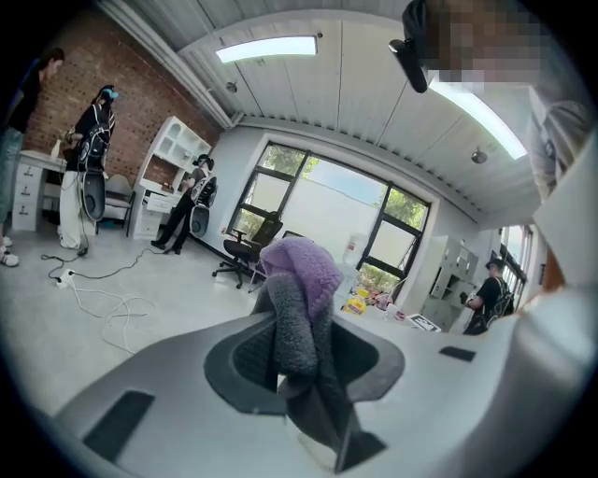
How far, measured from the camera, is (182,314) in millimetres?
911

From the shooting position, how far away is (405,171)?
1978 mm

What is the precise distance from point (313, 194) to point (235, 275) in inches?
78.60

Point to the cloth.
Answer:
(301, 281)

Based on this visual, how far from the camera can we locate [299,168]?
8.682ft

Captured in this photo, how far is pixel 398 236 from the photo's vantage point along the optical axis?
2.37 metres

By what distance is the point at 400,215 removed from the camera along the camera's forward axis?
2.36 m

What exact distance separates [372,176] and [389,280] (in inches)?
79.59

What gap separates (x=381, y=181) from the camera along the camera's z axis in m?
2.40

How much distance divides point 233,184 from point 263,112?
5.373 ft

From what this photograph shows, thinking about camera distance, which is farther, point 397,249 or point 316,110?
point 397,249

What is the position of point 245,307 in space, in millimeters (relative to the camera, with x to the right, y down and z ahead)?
(-622, 781, 1456)

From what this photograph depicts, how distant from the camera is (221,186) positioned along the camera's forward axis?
2.62 meters

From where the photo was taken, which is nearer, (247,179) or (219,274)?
(219,274)

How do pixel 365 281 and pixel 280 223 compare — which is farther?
pixel 365 281

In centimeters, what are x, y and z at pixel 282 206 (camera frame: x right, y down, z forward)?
(-33.4, -63.0, 267.1)

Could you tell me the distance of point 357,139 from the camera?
210.3cm

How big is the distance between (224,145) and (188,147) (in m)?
0.94
